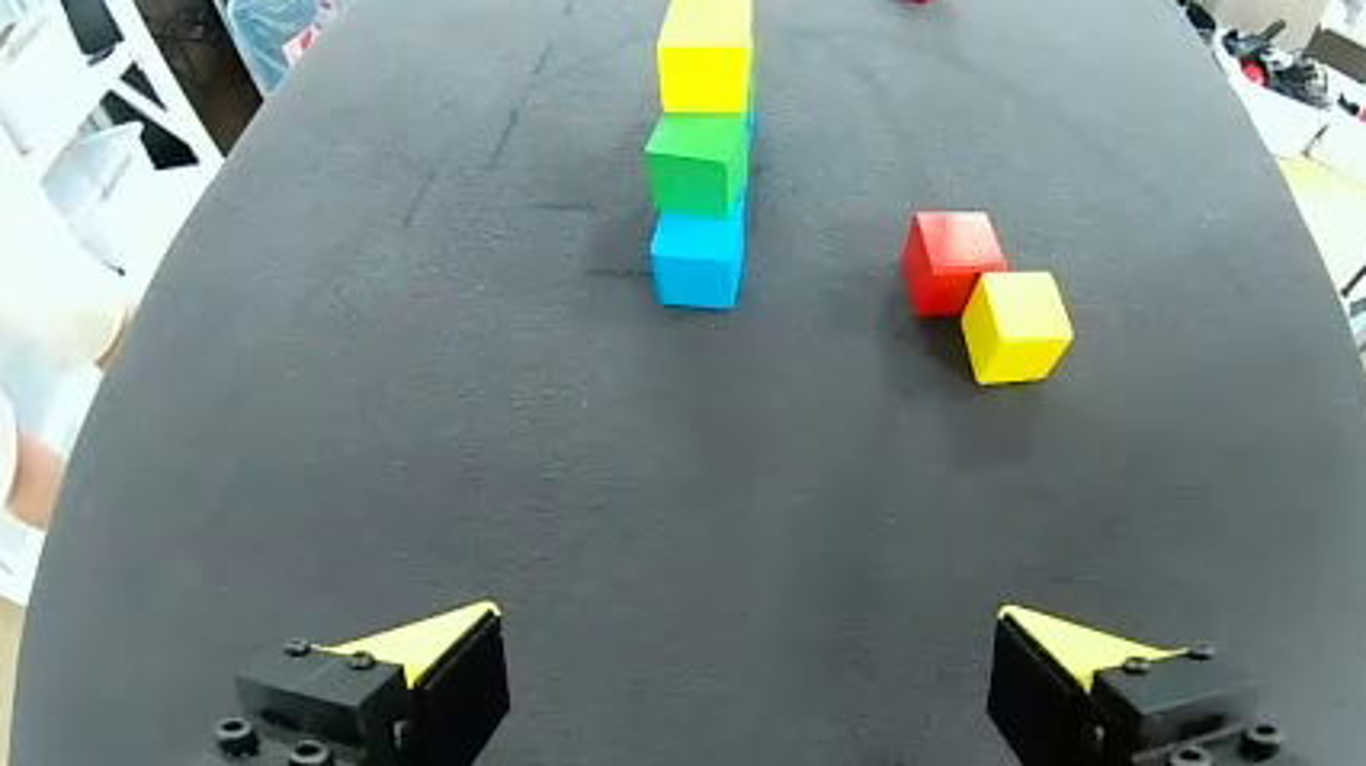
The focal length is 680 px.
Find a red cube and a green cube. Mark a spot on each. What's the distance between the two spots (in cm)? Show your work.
Red cube: at (953, 245), depth: about 24.1 cm
Green cube: at (697, 155), depth: about 22.3 cm
Offset in the image plane: about 9.8 cm
Depth offset = 24.1 - 22.3 = 1.8 cm
Distance = sqrt(offset in the image plane^2 + depth offset^2) = sqrt(9.8^2 + 1.8^2) = 10.0 cm
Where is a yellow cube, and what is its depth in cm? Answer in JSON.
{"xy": [1018, 325], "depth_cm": 22.2}
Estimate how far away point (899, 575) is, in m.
0.209
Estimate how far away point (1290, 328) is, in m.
0.258
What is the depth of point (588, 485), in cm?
22.6
